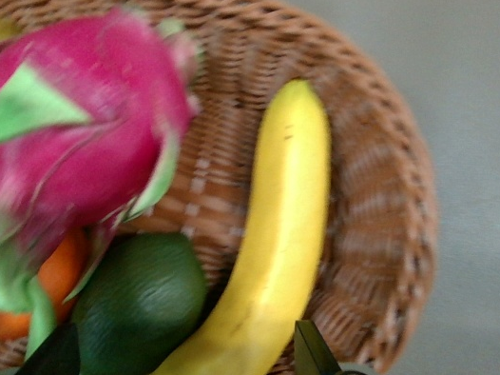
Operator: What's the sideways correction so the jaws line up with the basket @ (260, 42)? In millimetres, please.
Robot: 40 mm right
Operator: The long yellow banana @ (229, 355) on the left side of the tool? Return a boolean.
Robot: False
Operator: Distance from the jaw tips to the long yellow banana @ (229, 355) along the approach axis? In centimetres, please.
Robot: 1 cm
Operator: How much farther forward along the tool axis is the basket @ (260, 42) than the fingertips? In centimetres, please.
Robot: 6 cm
